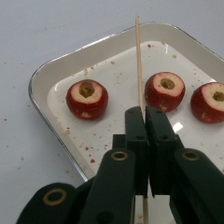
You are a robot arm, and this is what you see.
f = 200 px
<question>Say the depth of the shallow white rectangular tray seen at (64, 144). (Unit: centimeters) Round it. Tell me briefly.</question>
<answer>Measured from the camera, the shallow white rectangular tray seen at (64, 144) is 13 cm away.</answer>
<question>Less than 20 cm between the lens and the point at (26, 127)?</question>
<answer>yes</answer>
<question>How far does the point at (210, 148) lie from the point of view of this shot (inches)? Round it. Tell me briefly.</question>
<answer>Measured from the camera, the point at (210, 148) is 6 in away.</answer>
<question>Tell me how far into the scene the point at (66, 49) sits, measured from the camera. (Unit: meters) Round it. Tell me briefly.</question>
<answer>The point at (66, 49) has a depth from the camera of 0.19 m.</answer>
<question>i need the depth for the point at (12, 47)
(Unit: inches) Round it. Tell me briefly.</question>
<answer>Along the camera's viewing axis, the point at (12, 47) is 8 in out.</answer>
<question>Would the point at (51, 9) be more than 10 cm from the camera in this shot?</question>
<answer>yes</answer>
